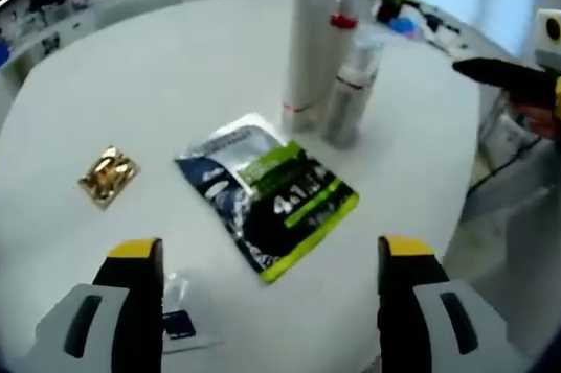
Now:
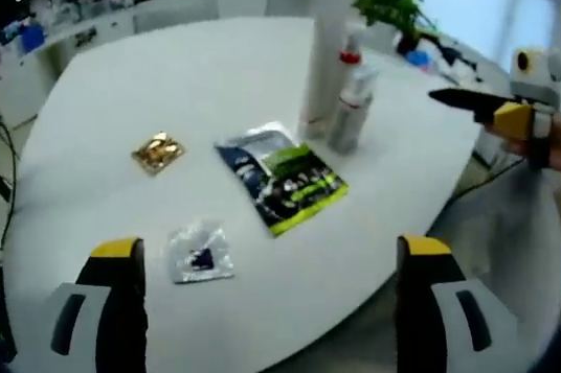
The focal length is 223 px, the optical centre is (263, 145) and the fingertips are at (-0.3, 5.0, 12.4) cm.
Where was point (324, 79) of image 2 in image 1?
[314, 53]
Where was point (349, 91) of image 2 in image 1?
[350, 67]
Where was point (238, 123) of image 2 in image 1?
[204, 125]
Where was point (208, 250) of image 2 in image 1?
[184, 312]
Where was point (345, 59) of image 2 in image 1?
[339, 23]
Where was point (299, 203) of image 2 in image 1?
[297, 229]
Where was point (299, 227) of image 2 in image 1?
[300, 265]
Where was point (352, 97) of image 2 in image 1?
[355, 75]
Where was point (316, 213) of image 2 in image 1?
[320, 241]
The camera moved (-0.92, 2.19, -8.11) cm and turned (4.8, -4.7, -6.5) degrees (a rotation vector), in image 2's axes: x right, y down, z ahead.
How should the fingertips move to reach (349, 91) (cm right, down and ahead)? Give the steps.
In image 1: (350, 67)
Lens distortion: noticeable, but triangulation still works here
With the camera's turn undone = (350, 67) rotated by (-4.8, 4.7, 6.5) degrees = (377, 96)
Shift in x = 377 - 349 = 28 px
Pixels from centre = 377 - 263 = 114 px
Depth = (focal length * move right - pixels from centre * move ahead) / shift = (223 * (-0.92) - 114 * (-8.11)) / 28 = (-205.16 - (-924.54)) / 28 = 719.38 / 28 = 25.7 cm
Right of the camera ~ 10.7 cm
Down from the camera ~ -6.7 cm
Offset = (right, down, depth) - fingertips = (10.7, -6.7, 25.7) - (-0.3, 5.0, 12.4) = (11.0, -11.7, 13.3) cm
Would closing now pinch that exact spot? no
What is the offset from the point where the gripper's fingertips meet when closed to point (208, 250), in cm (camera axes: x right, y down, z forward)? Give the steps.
In image 1: (184, 312)
Lens distortion: too large to triangulate
Depth by eye ~ 19.8 cm
Right of the camera ~ -5.4 cm
Down from the camera ~ 10.4 cm
Offset = (right, down, depth) - fingertips = (-5.4, 10.4, 19.8) - (-0.3, 5.0, 12.4) = (-5.1, 5.4, 7.4) cm
Would closing now pinch that exact spot? no
